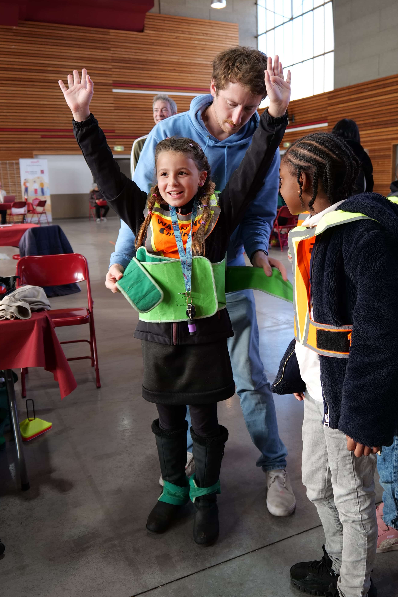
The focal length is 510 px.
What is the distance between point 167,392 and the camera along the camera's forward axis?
184 centimetres

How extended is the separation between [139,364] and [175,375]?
2162 mm

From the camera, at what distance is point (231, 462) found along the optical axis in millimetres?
2543

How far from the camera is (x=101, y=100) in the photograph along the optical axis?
58.0 ft

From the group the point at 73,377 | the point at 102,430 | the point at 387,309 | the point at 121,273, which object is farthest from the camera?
the point at 102,430

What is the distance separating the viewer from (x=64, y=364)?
2.30 m

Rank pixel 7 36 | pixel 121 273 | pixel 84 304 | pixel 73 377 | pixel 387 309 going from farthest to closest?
pixel 7 36 → pixel 84 304 → pixel 73 377 → pixel 121 273 → pixel 387 309

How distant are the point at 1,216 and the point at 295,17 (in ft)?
39.7

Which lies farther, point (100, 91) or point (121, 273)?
point (100, 91)

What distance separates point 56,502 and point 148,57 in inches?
736

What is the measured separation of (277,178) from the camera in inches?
81.2

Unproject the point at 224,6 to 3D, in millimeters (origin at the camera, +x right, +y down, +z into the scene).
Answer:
(736, -8348, 14065)

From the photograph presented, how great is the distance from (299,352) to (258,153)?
27.6 inches

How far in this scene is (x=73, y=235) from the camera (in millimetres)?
12721

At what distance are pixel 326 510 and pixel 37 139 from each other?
17788 millimetres

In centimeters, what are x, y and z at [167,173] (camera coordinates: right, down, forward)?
(-10, -41, 163)

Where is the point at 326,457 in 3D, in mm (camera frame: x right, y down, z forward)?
(373, 460, 1491)

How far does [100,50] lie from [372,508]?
62.6 ft

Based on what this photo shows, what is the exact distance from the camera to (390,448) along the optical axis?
178 centimetres

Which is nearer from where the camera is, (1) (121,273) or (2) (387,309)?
(2) (387,309)

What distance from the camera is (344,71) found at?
48.5 feet

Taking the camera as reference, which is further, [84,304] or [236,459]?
[84,304]

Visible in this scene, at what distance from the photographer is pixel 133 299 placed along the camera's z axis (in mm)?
1677
